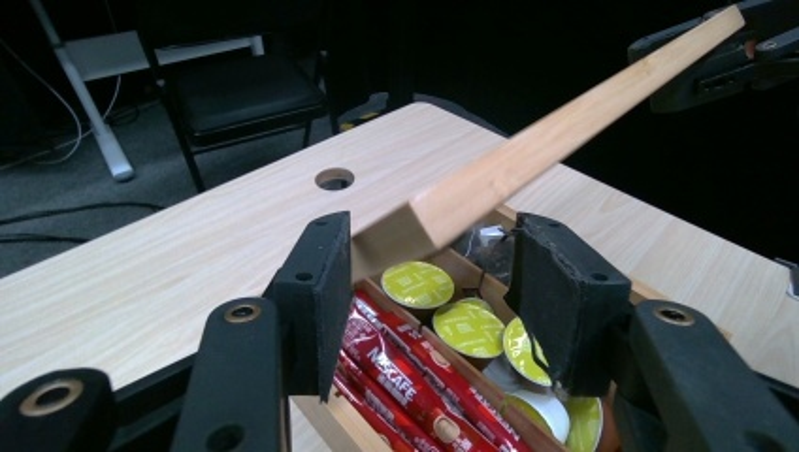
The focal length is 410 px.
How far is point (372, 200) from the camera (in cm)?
49.2
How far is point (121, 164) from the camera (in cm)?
157.3
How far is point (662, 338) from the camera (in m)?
0.06
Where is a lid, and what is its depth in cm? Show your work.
Location: (417, 285)
Endpoints: (383, 285), (453, 285)
Span in pixels = 453 - 383 = 70 px
Actual span ≈ 5.2 cm
Depth = focal length × actual span / span in pixels = 410 × 5.2 / 70 = 30.5 cm
